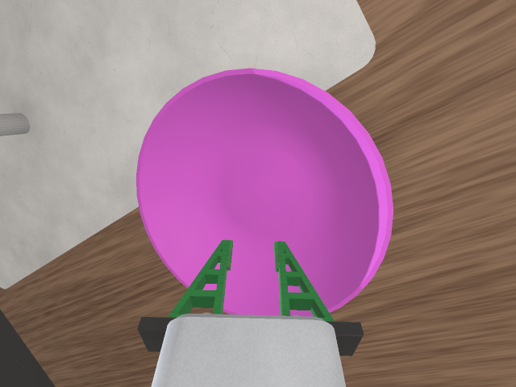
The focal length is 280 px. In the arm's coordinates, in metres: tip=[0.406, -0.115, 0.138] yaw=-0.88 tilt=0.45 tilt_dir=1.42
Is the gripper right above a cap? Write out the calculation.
Cap: at (14, 124)
Spot straight below the gripper: (282, 201)
Offset right in the picture ≈ -0.277 m
Offset up in the picture ≈ 0.046 m
Picture right, in the arm's axes = (cos(yaw), sin(yaw)) = (cos(-0.88), sin(-0.88)) = (0.637, -0.771)
Picture up, in the arm's axes = (-sin(yaw), cos(yaw)) = (0.771, 0.637)
Move = offset right × picture right + offset up × picture up = -0.277 × (0.637, -0.771) + 0.046 × (0.771, 0.637) = (-0.141, 0.243) m
Target = tip + move = (0.406, -0.115) + (-0.141, 0.243) = (0.265, 0.128) m
Distance to move = √((-0.141)² + 0.243²) = 0.281 m
Lined up (within 0.02 m)? 0.281 ≥ 0.02, so no
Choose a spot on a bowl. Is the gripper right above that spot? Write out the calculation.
Bowl: at (264, 188)
Spot straight below the gripper: (282, 201)
Offset right in the picture ≈ -0.016 m
Offset up in the picture ≈ 0.009 m
Picture right, in the arm's axes = (cos(yaw), sin(yaw)) = (cos(-0.88), sin(-0.88)) = (0.637, -0.771)
Picture up, in the arm's axes = (-sin(yaw), cos(yaw)) = (0.771, 0.637)
Move = offset right × picture right + offset up × picture up = -0.016 × (0.637, -0.771) + 0.009 × (0.771, 0.637) = (-0.003, 0.018) m
Target = tip + move = (0.406, -0.115) + (-0.003, 0.018) = (0.403, -0.097) m
Distance to move = √((-0.003)² + 0.018²) = 0.018 m
Lined up (within 0.02 m)? 0.018 < 0.02, so yes
